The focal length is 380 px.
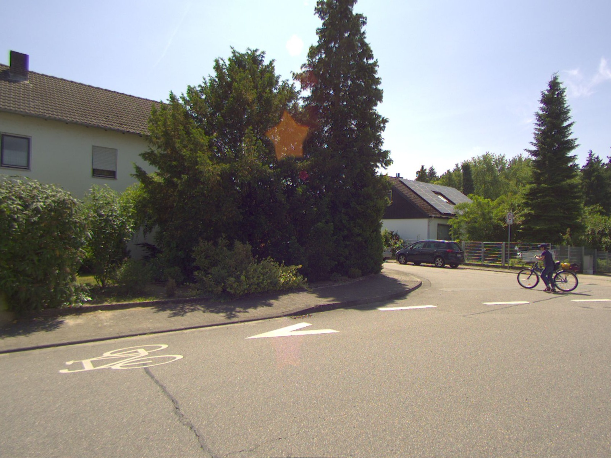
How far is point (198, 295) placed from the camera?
823 centimetres

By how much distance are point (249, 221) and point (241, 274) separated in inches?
103

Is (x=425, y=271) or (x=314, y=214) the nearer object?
(x=314, y=214)

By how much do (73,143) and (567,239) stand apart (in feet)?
92.9

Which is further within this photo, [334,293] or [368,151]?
[368,151]

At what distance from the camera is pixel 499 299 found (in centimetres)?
964

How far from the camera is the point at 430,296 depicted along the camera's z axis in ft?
32.3

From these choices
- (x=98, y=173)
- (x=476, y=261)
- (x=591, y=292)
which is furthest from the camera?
(x=476, y=261)

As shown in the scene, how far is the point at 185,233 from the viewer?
11286 mm

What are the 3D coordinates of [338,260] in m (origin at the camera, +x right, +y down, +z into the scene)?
(1.17, 1.08, 13.24)

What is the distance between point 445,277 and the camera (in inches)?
574

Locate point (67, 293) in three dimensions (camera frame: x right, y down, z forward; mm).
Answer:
(-4318, 1126, 6757)

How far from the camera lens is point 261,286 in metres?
9.07

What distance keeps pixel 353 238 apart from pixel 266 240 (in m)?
3.16

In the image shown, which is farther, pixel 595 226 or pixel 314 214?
pixel 595 226

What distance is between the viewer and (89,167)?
1603 centimetres

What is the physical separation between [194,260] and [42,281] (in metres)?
3.21

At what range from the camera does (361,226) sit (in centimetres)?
1326

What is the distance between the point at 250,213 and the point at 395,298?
592 centimetres

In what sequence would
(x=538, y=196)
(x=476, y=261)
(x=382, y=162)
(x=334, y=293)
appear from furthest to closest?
1. (x=538, y=196)
2. (x=476, y=261)
3. (x=382, y=162)
4. (x=334, y=293)

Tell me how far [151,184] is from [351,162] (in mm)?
6766

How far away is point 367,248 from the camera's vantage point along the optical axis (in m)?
13.3

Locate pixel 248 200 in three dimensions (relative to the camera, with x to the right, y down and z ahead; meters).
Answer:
(-1.98, -0.94, 12.98)
